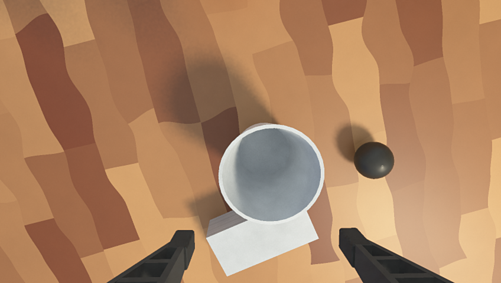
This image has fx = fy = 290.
- Which way and how far, on each of its three axes, should the hand travel to reach the ball?
- Right 11.7 cm, up 1.6 cm, forward 13.9 cm
- Gripper-to-pixel (85, 75) alignment offset, please.
- Left 17.6 cm, up 10.1 cm
- Distance from the end of the fingers to the block, please.
- Approx. 16.1 cm
- Is the cup positioned to the left or right of the gripper in this frame?
- Right
- Which way to pixel (458, 136) from the tool tip, left or right?
- Right
- Would you say pixel (470, 111) is less than 13 cm from the gripper's fingertips? True or false?
- False
- how far in front of the tool tip is the cup, along the approach
- Approx. 17.2 cm
